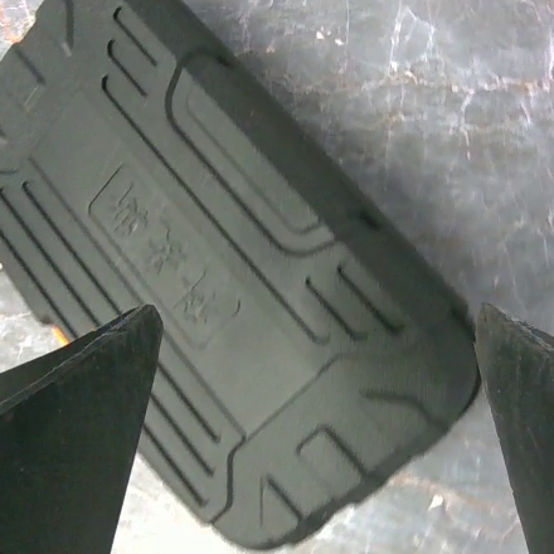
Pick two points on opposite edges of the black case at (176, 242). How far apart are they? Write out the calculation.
Real size ≈ 23.9 cm
Endpoints: (5, 57), (390, 474)
Apparent size = √((390 - 5)² + (474 - 57)²) = 568 px
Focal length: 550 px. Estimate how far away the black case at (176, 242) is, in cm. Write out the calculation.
Distance from the camera = focal length · real size / apparent size = 550 · 23.9 / 568 = 23.1 cm
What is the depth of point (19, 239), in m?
0.245
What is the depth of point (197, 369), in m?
0.217
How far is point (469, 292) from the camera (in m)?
0.247
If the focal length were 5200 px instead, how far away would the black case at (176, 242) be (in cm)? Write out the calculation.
Distance from the camera = focal length · real size / apparent size = 5200 · 23.9 / 568 = 218.8 cm
